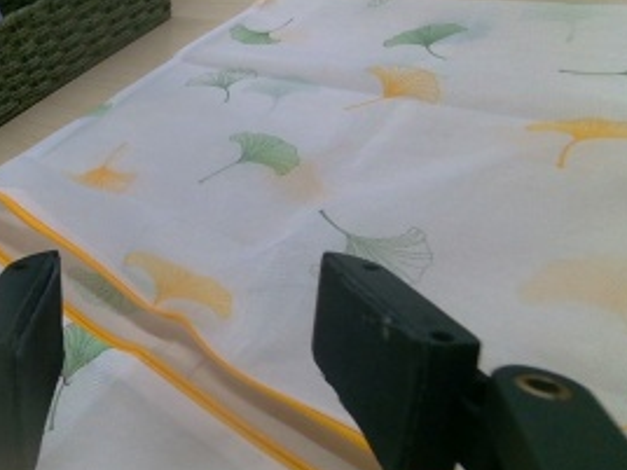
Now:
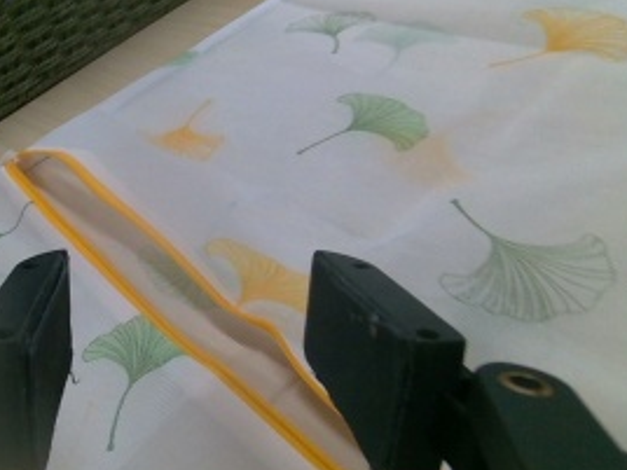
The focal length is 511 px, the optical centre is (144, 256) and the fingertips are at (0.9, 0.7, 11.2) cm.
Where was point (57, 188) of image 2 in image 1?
out of view
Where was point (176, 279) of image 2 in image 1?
[102, 291]
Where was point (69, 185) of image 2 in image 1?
[1, 221]
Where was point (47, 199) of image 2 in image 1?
out of view
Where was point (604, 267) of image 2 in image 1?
[425, 250]
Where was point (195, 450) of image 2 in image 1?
[125, 422]
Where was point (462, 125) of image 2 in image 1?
[325, 154]
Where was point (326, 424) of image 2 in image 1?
[239, 396]
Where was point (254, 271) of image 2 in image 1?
[166, 276]
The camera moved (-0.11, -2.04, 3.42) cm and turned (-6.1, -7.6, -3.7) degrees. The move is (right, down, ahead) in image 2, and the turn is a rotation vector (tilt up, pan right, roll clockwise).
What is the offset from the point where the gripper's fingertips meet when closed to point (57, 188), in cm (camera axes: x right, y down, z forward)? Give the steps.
Match in image 1: out of view, so can't triangulate
Depth ≈ 27.8 cm
Right of the camera = (x - centre x) × depth / focal length = (57 - 144) × 27.8 / 511 = -4.7 cm
Down from the camera = (y - centre y) × depth / focal length = (188 - 256) × 27.8 / 511 = -3.7 cm
Offset = (right, down, depth) - fingertips = (-4.7, -3.7, 27.8) - (0.9, 0.7, 11.2) = (-5.6, -4.4, 16.6) cm
Between the fingers? no
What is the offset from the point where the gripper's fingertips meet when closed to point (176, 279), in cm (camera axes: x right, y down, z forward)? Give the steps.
Match in image 1: (102, 291)
Lens distortion: small
With the camera's turn undone = (102, 291) rotated by (6.1, 7.6, 3.7) degrees = (170, 236)
Disparity in y = 236 - 279 = -43 px
Pixels from centre = 236 - 256 = -20 px
Depth = (focal length × move down - pixels from centre × move ahead) / disparity = (511 × (-2.04) - (-20) × 3.42) / (-43) = (-1042.44 - (-68.4)) / (-43) = -974.04 / (-43) = 22.7 cm
Right of the camera = (x - centre x) × depth / focal length = (176 - 144) × 22.7 / 511 = 1.4 cm
Down from the camera = (y - centre y) × depth / focal length = (279 - 256) × 22.7 / 511 = 1.0 cm
Offset = (right, down, depth) - fingertips = (1.4, 1.0, 22.7) - (0.9, 0.7, 11.2) = (0.5, 0.3, 11.5) cm
Between the fingers? no
